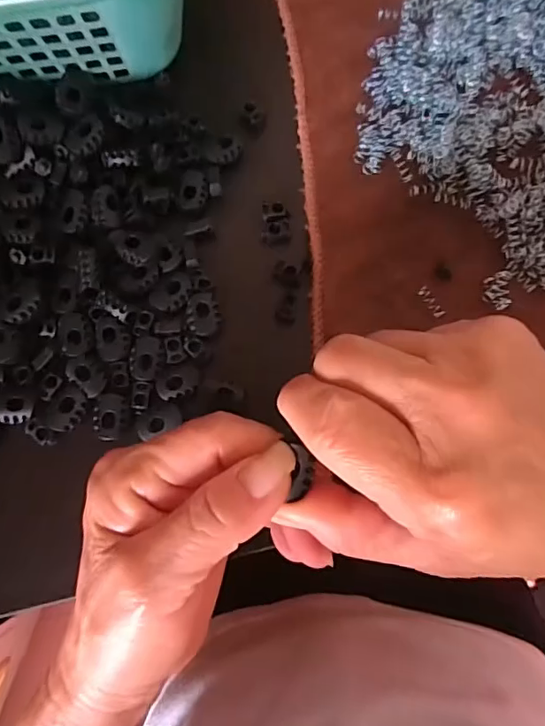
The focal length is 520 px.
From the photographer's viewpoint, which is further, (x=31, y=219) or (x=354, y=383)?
(x=31, y=219)

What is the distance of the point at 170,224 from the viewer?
0.860ft

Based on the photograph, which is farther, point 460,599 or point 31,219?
point 460,599

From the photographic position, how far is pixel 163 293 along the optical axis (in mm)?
258

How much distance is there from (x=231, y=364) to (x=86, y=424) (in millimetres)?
73

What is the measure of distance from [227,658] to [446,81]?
37.0 centimetres

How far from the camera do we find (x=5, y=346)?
247mm

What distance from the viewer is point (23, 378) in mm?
254

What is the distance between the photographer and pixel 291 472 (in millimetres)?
181

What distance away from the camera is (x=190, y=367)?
254 mm

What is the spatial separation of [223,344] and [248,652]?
0.698 ft

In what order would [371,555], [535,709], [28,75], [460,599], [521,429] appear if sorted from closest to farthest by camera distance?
[521,429] → [371,555] → [28,75] → [535,709] → [460,599]

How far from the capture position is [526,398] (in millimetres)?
157

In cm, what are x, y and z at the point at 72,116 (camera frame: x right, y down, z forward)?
(-9.8, -12.2, 25.1)

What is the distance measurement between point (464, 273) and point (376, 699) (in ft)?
0.782

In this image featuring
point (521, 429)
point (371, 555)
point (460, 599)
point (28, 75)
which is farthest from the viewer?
point (460, 599)

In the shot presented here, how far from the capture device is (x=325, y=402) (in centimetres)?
16.1

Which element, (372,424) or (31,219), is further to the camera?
(31,219)

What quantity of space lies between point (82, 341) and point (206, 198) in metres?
0.096

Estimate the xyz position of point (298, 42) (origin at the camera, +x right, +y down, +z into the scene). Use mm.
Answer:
(15, -182, 280)

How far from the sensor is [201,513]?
0.169m

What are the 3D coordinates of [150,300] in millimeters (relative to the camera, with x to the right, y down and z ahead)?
(-60, -32, 258)

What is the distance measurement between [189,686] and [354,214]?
1.031ft
